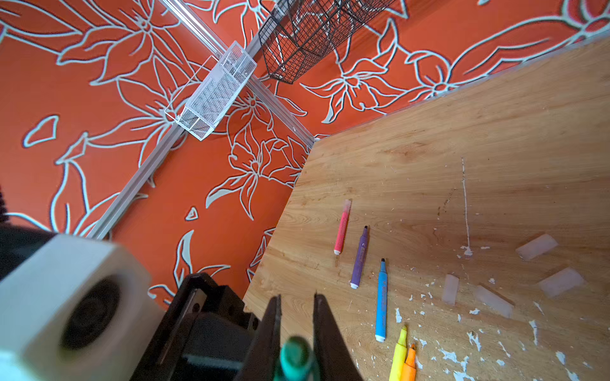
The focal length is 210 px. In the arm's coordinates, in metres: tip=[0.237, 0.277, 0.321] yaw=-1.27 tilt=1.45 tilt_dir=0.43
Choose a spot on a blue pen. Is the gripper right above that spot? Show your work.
Blue pen: pixel (382, 289)
Spot straight below the gripper: (295, 306)
Offset right in the picture: about -0.084 m, ignoring height (the point only appears right of the landing spot because of the viewpoint)
Offset up in the picture: about 0.147 m
Picture right, in the arm's axes = (cos(yaw), sin(yaw)) = (cos(-1.27), sin(-1.27)) = (0.296, -0.955)
Picture up, in the arm's axes = (-sin(yaw), cos(yaw)) = (0.955, 0.296)
Move = offset right * picture right + offset up * picture up = -0.084 * (0.296, -0.955) + 0.147 * (0.955, 0.296) = (0.116, 0.124) m
New position = tip + move = (0.237, 0.277) + (0.116, 0.124) = (0.353, 0.401) m
Length of the move = sqrt(0.116^2 + 0.124^2) = 0.170 m
Lined up (within 0.02 m)? 0.170 >= 0.02, so no
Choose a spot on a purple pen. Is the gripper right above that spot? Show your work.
Purple pen: pixel (359, 265)
Spot straight below the gripper: (295, 306)
Offset right in the picture: about -0.115 m, ignoring height (the point only appears right of the landing spot because of the viewpoint)
Offset up in the picture: about 0.205 m
Picture right, in the arm's axes = (cos(yaw), sin(yaw)) = (cos(-1.27), sin(-1.27)) = (0.296, -0.955)
Picture up, in the arm's axes = (-sin(yaw), cos(yaw)) = (0.955, 0.296)
Move = offset right * picture right + offset up * picture up = -0.115 * (0.296, -0.955) + 0.205 * (0.955, 0.296) = (0.162, 0.171) m
New position = tip + move = (0.237, 0.277) + (0.162, 0.171) = (0.399, 0.448) m
Length of the move = sqrt(0.162^2 + 0.171^2) = 0.236 m
Lined up (within 0.02 m)? 0.236 >= 0.02, so no
